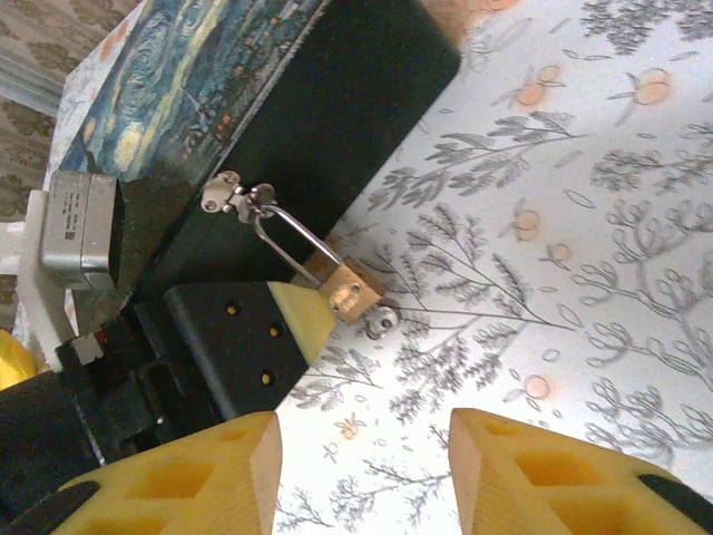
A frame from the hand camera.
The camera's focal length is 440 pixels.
How far ahead of the fingertips, along the gripper's axis, is the padlock at pixel (351, 292)?

around 11.4 centimetres

How far ahead of the fingertips, along the gripper's axis, is the tin box at pixel (324, 113)?

around 13.8 centimetres

Distance and direction, both horizontal and vertical, from the gripper's aim to the tin box at pixel (324, 113)?

1.6 centimetres to the left and 5.2 centimetres up

L/R offset to the padlock at pixel (351, 292) from the tips?

0.4 centimetres to the left

